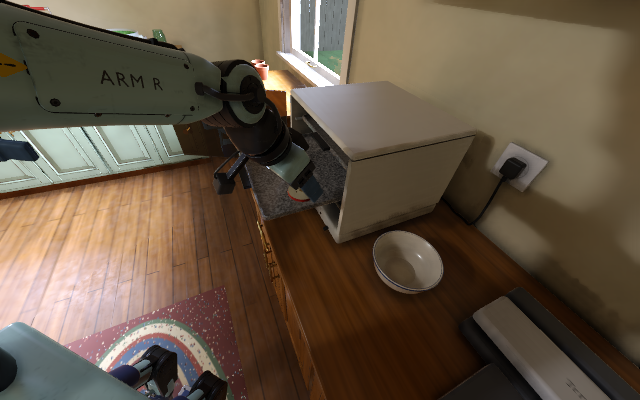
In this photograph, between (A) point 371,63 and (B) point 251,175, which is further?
(A) point 371,63

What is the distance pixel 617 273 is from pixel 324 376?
1.846 feet

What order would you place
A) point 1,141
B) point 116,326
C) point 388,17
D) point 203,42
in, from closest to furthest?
point 1,141
point 388,17
point 116,326
point 203,42

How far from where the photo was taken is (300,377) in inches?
43.01

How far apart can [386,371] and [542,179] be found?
0.50 metres

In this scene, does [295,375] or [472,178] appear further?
[295,375]

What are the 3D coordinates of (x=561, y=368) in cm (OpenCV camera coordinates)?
(37.7, 26.3, 37.0)

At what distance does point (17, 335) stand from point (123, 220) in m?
1.50

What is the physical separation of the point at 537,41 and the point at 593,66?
107 mm

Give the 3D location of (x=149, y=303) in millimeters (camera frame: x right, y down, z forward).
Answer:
(-927, 563, 1290)

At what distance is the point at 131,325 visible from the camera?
1.20 meters

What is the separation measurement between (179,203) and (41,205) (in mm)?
963

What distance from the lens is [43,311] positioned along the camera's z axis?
122.9cm

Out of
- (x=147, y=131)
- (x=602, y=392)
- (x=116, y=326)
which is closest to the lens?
(x=602, y=392)

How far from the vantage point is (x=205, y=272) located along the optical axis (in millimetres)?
1440

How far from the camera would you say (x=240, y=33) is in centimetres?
209.8

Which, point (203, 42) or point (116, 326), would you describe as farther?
point (203, 42)

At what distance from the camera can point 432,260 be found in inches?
20.83

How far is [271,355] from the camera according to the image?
1.15 meters

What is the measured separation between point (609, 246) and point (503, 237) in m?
0.18

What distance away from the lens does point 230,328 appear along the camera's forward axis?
4.003 feet

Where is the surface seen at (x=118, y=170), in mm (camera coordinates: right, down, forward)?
(-1591, -233, 1873)

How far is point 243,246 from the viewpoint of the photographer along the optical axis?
62.64 inches
